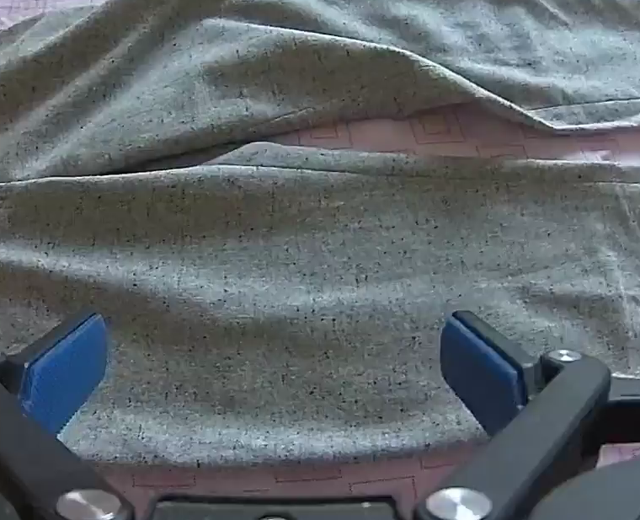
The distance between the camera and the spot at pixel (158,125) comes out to 39 cm.
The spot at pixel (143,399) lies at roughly 34 cm from the camera.
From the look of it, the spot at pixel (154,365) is 34 cm from the camera.
